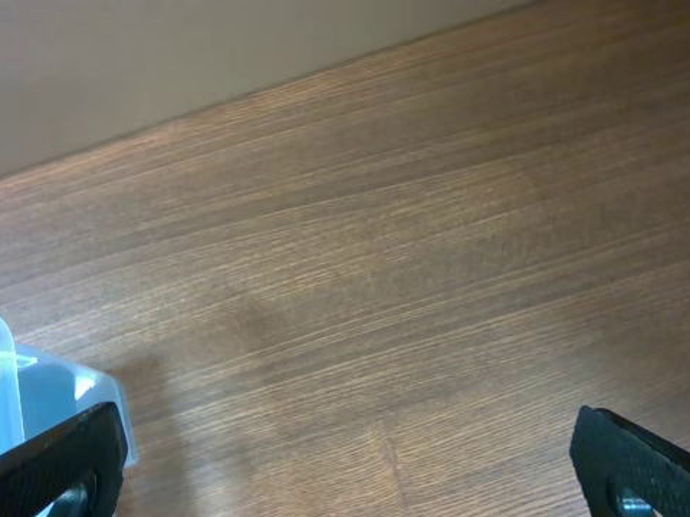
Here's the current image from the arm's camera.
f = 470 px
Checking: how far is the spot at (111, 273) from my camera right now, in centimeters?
36.0
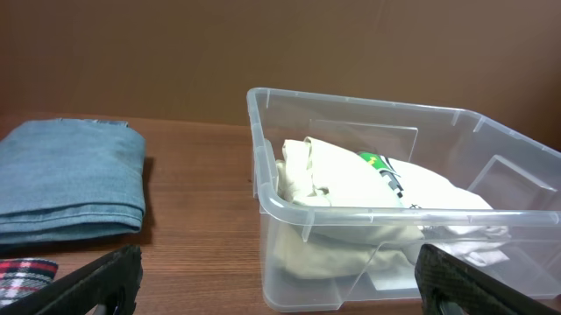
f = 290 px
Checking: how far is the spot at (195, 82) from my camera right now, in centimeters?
55.1
